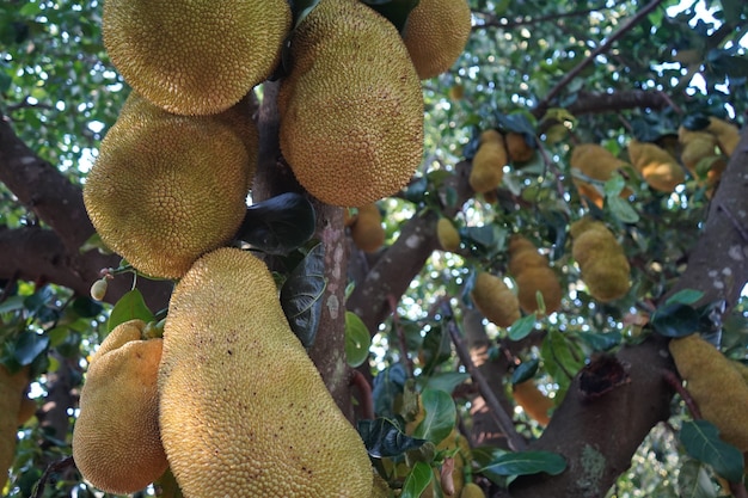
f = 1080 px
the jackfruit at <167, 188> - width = 0.9 feet
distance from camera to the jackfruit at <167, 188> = 5.8 feet
